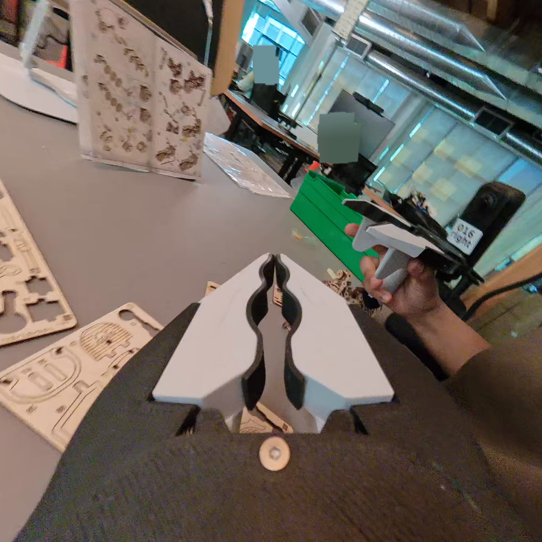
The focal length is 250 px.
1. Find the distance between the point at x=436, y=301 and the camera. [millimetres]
Maybe 315 millimetres.
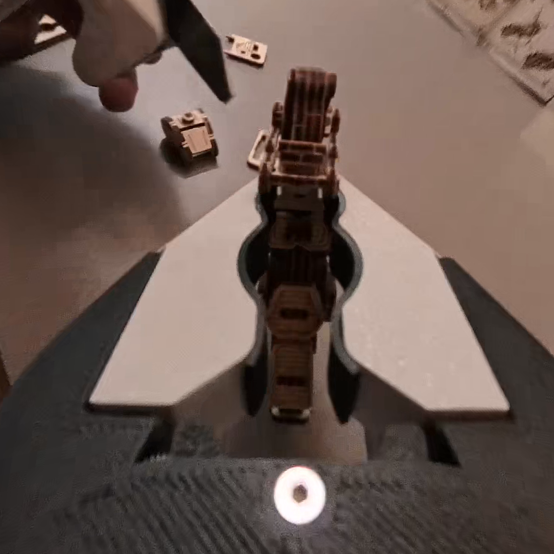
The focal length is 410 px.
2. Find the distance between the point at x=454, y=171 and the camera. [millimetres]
Maybe 272 millimetres.
